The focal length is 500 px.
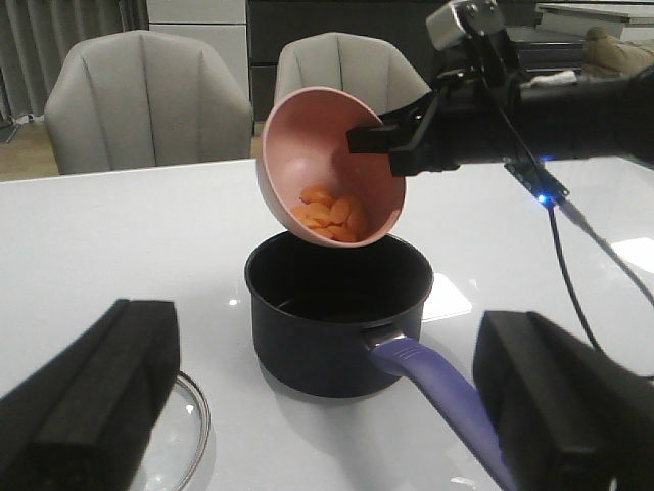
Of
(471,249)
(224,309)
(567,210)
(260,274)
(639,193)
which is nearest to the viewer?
(567,210)

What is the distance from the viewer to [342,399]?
429 millimetres

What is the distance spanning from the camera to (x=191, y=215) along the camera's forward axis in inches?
28.98

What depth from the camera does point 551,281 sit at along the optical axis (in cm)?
60.1

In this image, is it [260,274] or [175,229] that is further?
[175,229]

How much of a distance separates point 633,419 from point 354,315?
0.465 m

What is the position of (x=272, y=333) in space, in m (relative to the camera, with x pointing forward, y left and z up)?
(0.419, 0.046, -0.093)

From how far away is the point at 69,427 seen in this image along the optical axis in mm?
68

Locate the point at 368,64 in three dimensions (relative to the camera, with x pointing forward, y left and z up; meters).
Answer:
(1.415, -0.114, 0.444)

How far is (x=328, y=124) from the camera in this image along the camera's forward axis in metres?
0.423

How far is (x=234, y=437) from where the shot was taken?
0.395 m

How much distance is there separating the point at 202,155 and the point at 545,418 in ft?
4.286

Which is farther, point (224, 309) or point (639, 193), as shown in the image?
point (639, 193)

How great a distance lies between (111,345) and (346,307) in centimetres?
46.5

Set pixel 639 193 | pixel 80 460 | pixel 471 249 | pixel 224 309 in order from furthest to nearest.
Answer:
pixel 639 193 → pixel 471 249 → pixel 224 309 → pixel 80 460

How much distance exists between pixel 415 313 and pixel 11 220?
1.958ft

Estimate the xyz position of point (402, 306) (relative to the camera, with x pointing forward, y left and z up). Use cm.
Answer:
(49.1, -7.3, -8.2)

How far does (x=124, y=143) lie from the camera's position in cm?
125.7

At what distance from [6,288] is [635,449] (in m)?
0.636

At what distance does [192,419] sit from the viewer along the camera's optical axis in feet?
1.345

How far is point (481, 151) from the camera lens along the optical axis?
0.360 metres

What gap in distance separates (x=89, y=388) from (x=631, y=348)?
54.8cm

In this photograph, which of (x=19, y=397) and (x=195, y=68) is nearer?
(x=19, y=397)
